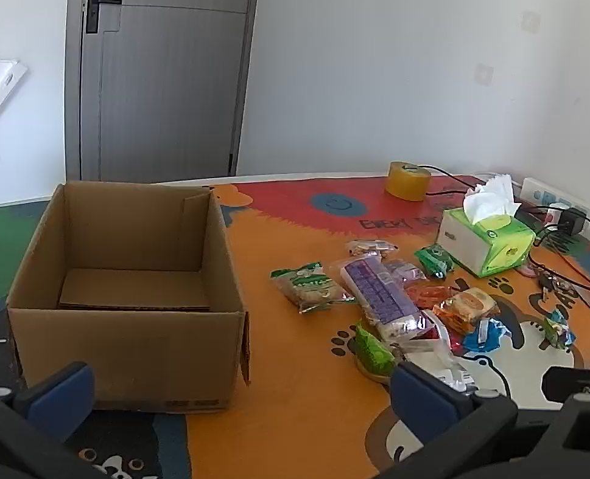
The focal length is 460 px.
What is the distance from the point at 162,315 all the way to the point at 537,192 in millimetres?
907

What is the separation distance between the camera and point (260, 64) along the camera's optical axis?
1.983 metres

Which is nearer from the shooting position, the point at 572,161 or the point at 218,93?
the point at 572,161

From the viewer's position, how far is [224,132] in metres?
2.224

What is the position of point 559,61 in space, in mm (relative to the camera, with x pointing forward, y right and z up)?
(860, 618, 409)

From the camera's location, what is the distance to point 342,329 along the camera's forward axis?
44.4cm

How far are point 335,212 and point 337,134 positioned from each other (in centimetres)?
96.9

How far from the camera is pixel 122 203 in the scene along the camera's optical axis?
1.375 ft

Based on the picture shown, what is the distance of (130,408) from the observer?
29.4cm

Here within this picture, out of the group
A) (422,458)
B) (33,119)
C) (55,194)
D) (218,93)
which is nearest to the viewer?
(422,458)

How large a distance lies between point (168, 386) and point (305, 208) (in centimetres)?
43.9

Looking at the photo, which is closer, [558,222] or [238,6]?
[558,222]

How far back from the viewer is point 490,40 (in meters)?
1.008

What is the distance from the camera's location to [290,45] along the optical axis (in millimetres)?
1774

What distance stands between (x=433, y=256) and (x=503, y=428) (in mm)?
496

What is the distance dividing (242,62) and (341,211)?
164.1 centimetres

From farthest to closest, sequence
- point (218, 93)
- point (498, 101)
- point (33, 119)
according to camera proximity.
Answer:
point (218, 93) → point (33, 119) → point (498, 101)

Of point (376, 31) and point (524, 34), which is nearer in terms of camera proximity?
point (524, 34)

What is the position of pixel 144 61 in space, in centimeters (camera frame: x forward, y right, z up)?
(183.4, -65.0, 80.5)

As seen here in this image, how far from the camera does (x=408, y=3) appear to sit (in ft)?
3.987

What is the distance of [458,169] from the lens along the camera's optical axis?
1.176 meters

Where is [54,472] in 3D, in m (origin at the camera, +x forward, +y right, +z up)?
(0.058, -0.038, -0.038)

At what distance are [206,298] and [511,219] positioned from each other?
46.8 cm
